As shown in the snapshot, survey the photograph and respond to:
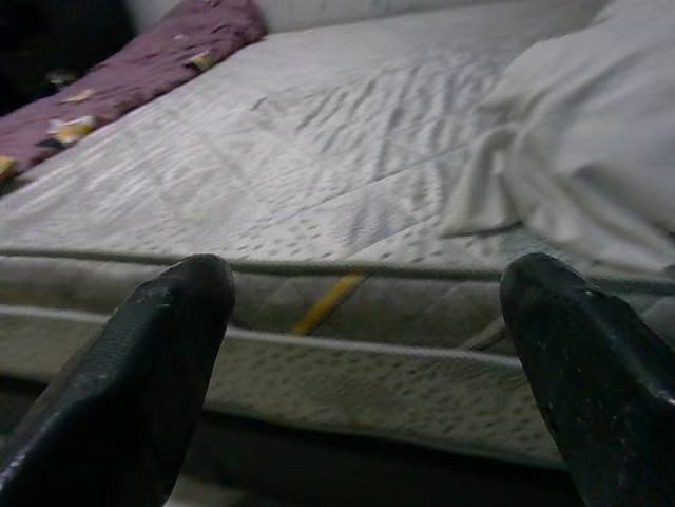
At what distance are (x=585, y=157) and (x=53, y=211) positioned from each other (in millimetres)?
618

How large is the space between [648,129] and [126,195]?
0.566m

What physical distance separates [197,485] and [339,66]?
86.5 cm

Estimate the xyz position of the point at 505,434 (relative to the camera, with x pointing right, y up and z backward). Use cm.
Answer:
(15.2, -16.6, -38.8)

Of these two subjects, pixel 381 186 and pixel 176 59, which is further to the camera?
pixel 176 59

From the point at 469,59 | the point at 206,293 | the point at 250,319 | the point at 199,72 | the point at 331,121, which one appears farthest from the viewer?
the point at 199,72

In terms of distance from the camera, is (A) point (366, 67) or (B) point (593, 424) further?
(A) point (366, 67)

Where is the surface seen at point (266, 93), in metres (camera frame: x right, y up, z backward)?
(-0.151, 0.328, -0.880)

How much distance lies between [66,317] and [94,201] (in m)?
0.179

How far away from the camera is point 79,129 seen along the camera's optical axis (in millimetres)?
850

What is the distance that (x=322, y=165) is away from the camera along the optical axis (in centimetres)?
53.6

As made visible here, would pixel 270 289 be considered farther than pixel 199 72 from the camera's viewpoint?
No

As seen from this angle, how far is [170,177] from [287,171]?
17.7 cm

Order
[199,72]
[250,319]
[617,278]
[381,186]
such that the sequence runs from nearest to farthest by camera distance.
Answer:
[617,278]
[250,319]
[381,186]
[199,72]

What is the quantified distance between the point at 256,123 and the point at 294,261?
0.424 meters

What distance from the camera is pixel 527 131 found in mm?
348

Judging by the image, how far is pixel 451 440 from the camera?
16.57 inches

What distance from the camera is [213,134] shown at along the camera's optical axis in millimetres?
717

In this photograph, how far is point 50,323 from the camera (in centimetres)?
48.7

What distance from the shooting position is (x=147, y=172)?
62.4 centimetres

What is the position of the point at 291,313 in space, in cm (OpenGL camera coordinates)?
(-4.2, -5.3, -37.9)

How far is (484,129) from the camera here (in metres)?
0.548

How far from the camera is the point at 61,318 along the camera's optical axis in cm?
47.1
